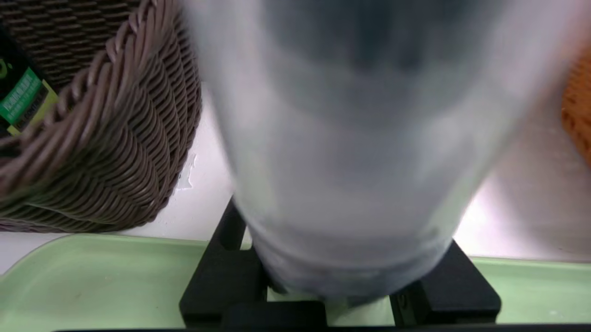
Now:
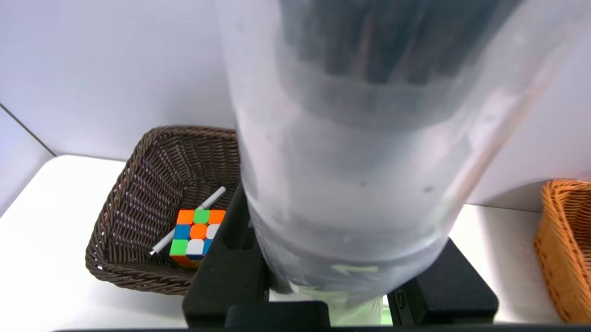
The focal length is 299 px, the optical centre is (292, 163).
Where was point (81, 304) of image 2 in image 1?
out of view
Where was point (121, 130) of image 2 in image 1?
out of view
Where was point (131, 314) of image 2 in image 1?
out of view
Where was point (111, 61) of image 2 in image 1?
out of view
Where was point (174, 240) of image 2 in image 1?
out of view
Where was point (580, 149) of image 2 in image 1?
out of view
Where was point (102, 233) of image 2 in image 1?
out of view
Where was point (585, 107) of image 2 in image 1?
out of view
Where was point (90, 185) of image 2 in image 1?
out of view
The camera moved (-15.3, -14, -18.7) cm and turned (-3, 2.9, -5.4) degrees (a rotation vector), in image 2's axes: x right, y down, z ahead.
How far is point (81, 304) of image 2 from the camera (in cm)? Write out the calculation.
In image 1: out of view, so can't triangulate
Depth ≈ 36.5 cm
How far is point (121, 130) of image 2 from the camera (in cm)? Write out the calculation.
In image 1: out of view, so can't triangulate
Depth ≈ 43.3 cm
